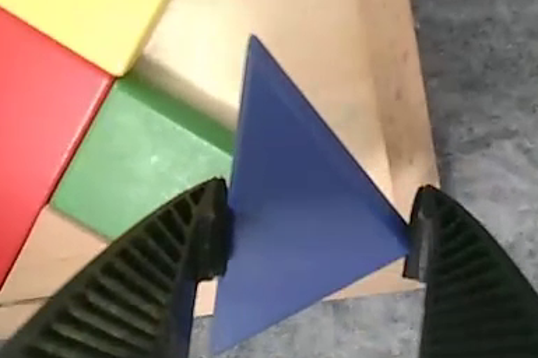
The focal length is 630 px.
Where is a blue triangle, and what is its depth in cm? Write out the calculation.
Position in the image: (317, 228)
Endpoints: (230, 194), (399, 215)
Size in pixels = sqrt((399 - 230)^2 + (215 - 194)^2) = 170 px
Physical size ≈ 3.2 cm
Depth = focal length * physical size / size in pixels = 630 * 3.2 / 170 = 11.9 cm
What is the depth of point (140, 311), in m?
0.09
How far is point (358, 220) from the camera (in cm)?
11.7
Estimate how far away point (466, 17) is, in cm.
13.2
